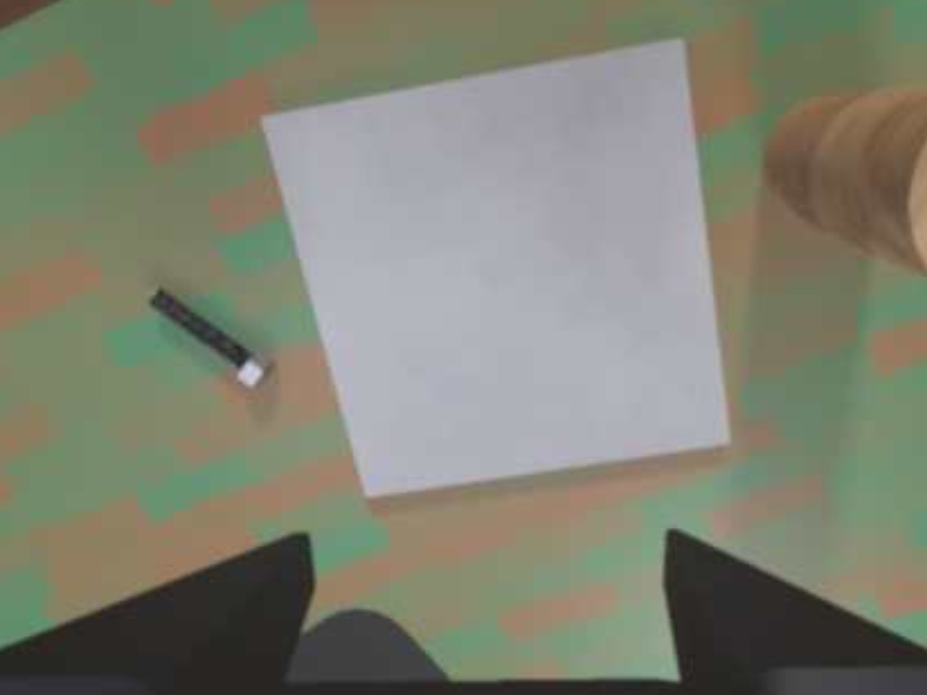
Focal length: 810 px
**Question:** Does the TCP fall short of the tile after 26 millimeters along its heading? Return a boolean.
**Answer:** True

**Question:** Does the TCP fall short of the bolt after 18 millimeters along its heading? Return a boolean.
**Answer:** True

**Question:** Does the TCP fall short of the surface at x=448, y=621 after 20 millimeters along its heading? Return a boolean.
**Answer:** True

